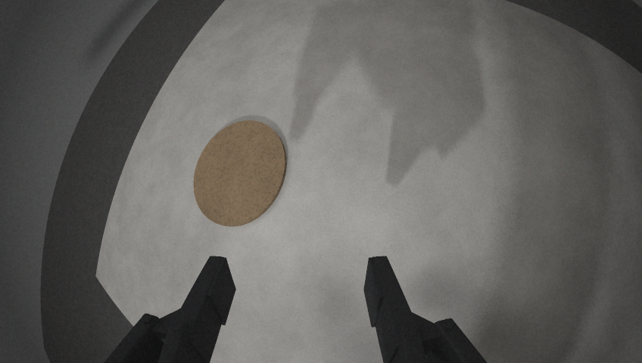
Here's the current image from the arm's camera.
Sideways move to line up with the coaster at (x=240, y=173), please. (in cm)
5.5 cm left
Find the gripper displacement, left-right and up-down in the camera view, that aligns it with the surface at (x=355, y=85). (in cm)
4.6 cm right, 8.7 cm up
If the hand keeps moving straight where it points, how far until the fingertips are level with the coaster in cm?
about 10.4 cm
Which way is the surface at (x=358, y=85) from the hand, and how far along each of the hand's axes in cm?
4.9 cm right, 8.7 cm up, 13.2 cm forward
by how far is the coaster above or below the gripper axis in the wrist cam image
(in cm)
1.5 cm up
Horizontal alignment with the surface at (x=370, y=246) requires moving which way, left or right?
right
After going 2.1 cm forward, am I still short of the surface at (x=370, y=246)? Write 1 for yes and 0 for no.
1
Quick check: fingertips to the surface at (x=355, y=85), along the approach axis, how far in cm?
about 13.3 cm
